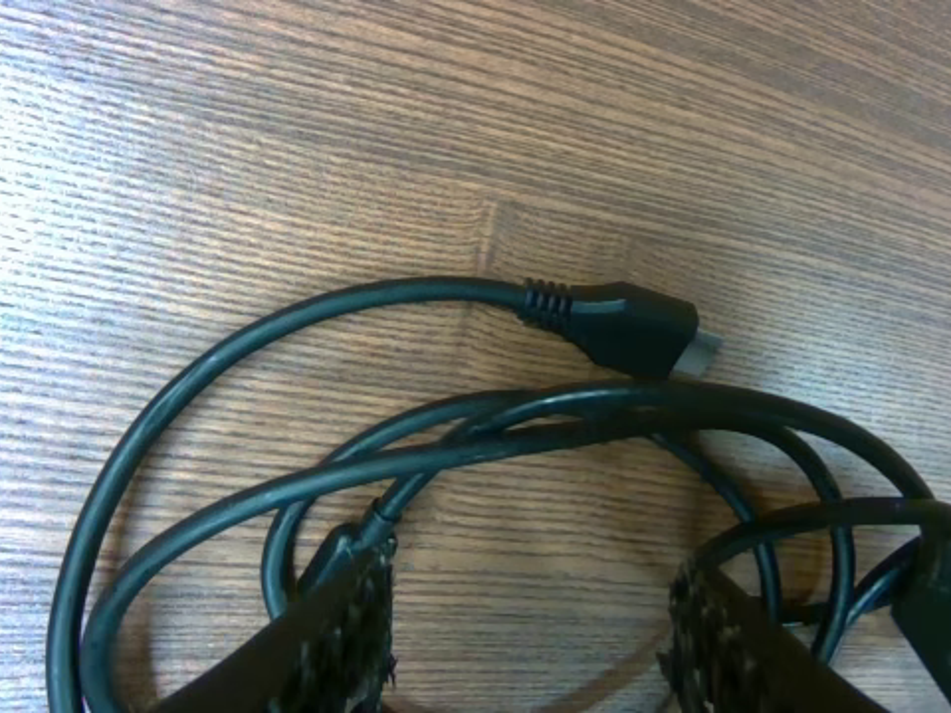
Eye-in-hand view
the plug alignment move from the tool axis - 22 mm right, then 11 mm up
fingertips to the plug along approach axis - 73 mm
